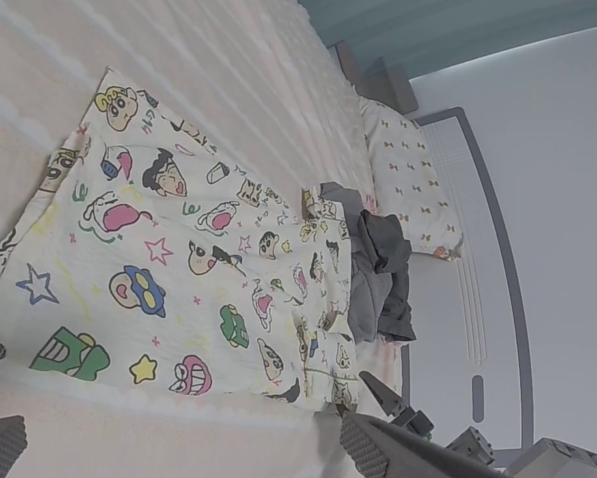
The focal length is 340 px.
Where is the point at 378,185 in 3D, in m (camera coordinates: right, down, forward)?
(0.287, -0.188, 1.238)

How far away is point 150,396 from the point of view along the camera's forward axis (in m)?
0.22

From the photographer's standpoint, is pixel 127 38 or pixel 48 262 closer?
pixel 48 262

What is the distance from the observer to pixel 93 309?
17.4 centimetres

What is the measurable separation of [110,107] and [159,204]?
0.10m

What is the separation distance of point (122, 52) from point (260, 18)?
1.602 feet

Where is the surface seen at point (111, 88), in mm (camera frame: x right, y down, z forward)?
(-153, -135, 247)

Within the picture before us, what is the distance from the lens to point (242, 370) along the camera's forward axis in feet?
0.98

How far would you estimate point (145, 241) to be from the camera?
0.25m

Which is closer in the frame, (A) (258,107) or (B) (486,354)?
(A) (258,107)

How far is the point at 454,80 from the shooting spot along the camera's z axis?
1.71 metres

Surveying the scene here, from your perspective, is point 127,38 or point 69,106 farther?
point 127,38

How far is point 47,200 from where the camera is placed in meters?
0.16

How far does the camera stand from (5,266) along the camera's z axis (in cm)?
12.2

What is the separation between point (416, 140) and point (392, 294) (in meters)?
0.95

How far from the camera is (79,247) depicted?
0.602 feet

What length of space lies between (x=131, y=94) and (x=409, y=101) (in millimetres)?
1666

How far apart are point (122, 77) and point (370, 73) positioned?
1780 mm

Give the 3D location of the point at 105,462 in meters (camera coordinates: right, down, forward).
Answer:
(-0.120, 0.155, 0.175)

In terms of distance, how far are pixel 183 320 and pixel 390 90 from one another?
5.662 ft

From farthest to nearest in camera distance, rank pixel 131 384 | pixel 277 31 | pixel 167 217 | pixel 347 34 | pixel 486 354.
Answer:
1. pixel 347 34
2. pixel 486 354
3. pixel 277 31
4. pixel 167 217
5. pixel 131 384

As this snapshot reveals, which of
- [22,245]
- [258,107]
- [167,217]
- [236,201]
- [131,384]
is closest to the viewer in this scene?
[22,245]

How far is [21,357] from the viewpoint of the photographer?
4.92 inches
